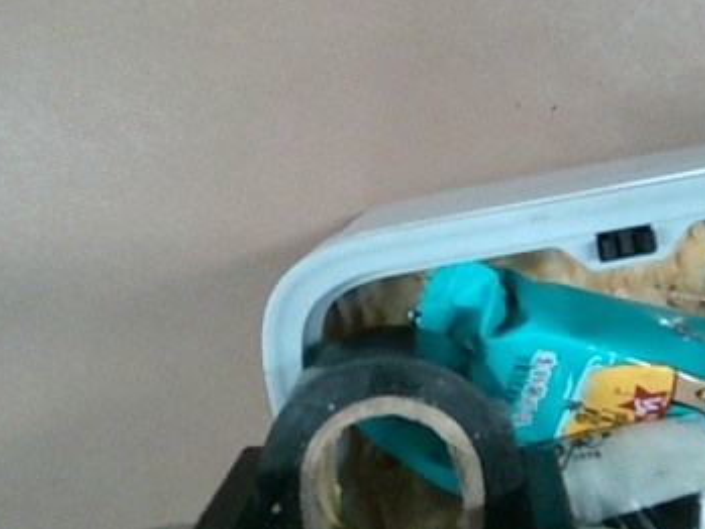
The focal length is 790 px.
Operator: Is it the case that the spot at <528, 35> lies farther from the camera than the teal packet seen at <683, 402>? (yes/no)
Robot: Yes
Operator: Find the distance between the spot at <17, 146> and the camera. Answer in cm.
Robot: Close to 27.8 cm.
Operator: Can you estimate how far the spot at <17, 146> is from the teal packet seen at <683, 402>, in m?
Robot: That's roughly 0.229 m.
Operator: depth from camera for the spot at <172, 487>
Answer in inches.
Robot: I'd estimate 11.6 in.
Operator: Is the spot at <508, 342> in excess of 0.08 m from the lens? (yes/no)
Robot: Yes
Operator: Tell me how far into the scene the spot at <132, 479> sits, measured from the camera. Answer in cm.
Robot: It's 29.5 cm away.
